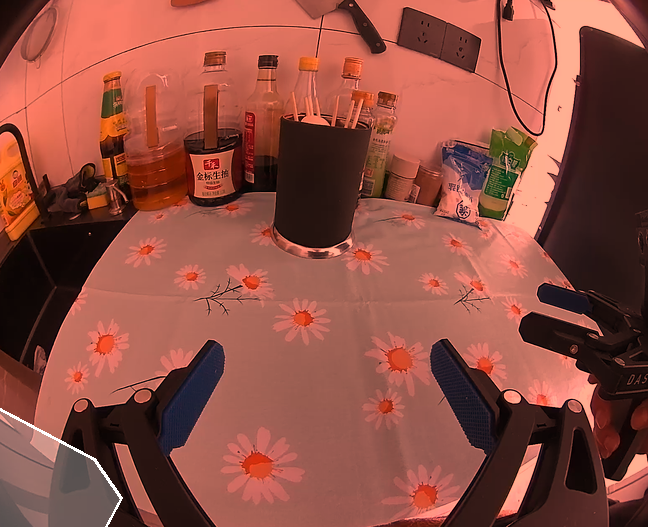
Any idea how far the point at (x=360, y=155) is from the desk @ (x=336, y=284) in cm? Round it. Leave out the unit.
15
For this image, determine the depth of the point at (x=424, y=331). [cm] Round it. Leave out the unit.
26
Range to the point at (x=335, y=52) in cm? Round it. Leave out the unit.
34
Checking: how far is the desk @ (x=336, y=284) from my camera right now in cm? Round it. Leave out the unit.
30
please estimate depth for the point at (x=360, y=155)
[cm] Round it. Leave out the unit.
27
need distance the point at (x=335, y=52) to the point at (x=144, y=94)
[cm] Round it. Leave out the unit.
32
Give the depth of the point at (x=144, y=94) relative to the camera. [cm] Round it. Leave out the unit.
26
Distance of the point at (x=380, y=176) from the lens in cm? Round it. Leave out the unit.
45
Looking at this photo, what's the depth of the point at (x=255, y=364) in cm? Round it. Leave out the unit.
21
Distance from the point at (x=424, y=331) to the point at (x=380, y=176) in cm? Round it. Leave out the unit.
30
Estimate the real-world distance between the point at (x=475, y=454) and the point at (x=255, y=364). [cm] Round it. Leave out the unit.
22
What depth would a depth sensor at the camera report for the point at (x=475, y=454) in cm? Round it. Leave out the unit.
15
